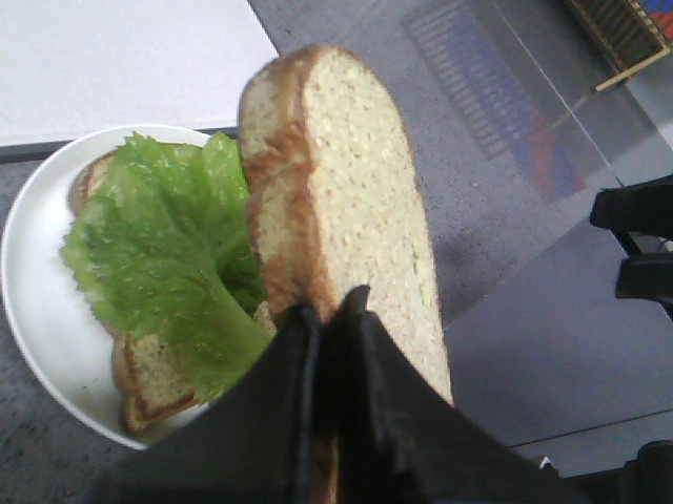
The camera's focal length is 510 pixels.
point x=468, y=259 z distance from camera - 47.9 cm
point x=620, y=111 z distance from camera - 118.1 cm
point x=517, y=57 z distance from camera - 89.2 cm
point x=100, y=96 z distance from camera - 30.6 cm
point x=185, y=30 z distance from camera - 38.1 cm
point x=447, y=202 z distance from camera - 50.8 cm
